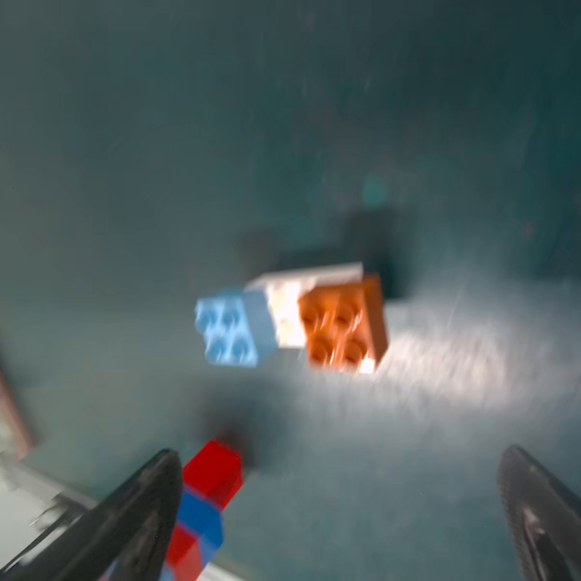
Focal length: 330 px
<question>how far left right up down to get on the orange brick at column 342, row 309
Measure in cm.</question>
<answer>Right by 0.5 cm / up by 2.1 cm</answer>
<question>What is the projected distance from the fingertips to the orange brick at column 342, row 309 along the approach direction? Measure in cm.</question>
<answer>5.2 cm</answer>
